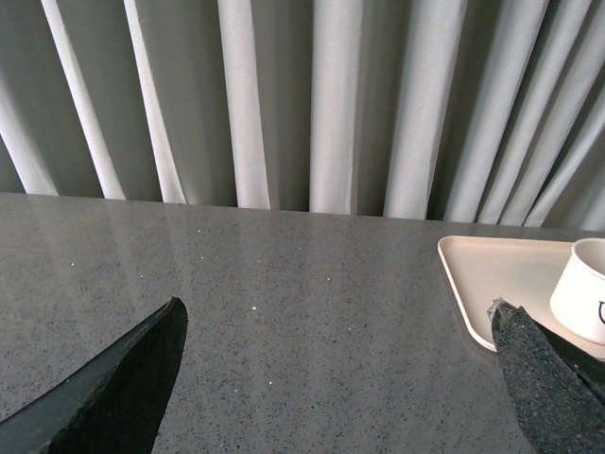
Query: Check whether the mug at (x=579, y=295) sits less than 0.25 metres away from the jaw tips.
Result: No
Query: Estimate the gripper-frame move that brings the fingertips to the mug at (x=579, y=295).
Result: 0.284 metres to the right, 0.185 metres down and 0.230 metres forward
